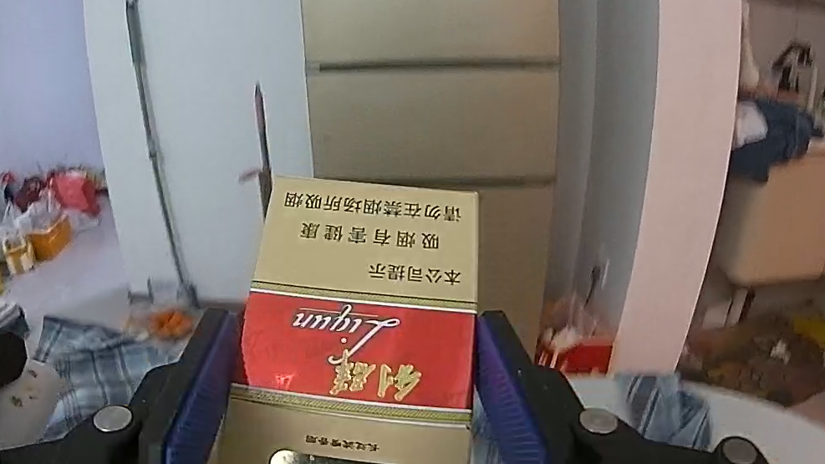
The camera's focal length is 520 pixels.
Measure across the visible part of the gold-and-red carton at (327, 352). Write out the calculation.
Actual size ≈ 5.3 cm
Edges: (241, 344), (472, 368)
Size in the image = sqrt((472 - 241)^2 + (368 - 344)^2) = 232 px
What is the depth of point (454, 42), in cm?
97.0
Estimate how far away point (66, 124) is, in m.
3.10
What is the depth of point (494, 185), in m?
1.05
